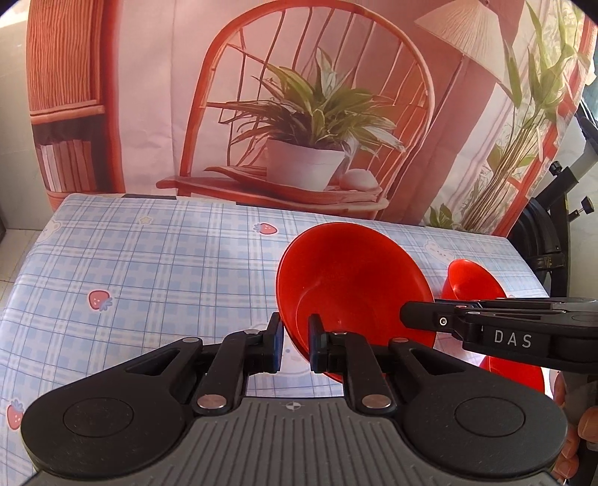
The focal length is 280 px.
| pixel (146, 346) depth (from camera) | 8.6 inches |
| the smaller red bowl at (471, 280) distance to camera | 13.8 inches |
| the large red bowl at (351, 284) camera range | 8.2 inches |
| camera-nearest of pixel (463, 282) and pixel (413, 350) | pixel (413, 350) |
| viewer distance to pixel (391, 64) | 13.8 inches |
